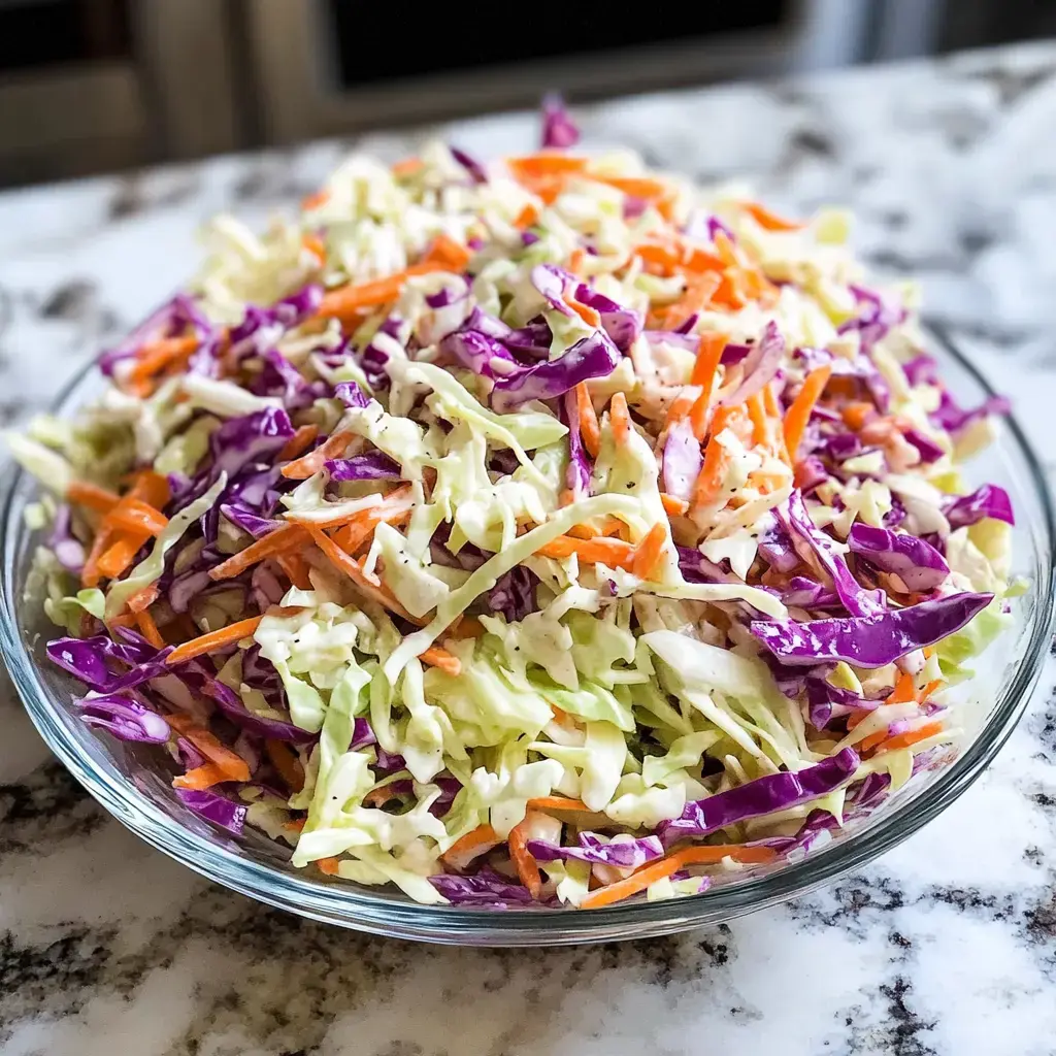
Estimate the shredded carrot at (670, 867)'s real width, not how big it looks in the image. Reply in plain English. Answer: The width of the shredded carrot at (670, 867) is 4 millimeters.
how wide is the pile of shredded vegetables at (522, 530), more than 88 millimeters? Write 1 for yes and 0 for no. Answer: 1
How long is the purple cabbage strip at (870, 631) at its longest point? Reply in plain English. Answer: In real life, the purple cabbage strip at (870, 631) is about 50 millimeters long.
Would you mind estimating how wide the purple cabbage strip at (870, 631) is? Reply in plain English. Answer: The real-world width of the purple cabbage strip at (870, 631) is close to 11 millimeters.
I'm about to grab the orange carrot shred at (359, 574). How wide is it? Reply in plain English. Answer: Side to side, the width of the orange carrot shred at (359, 574) is about 4 millimeters.
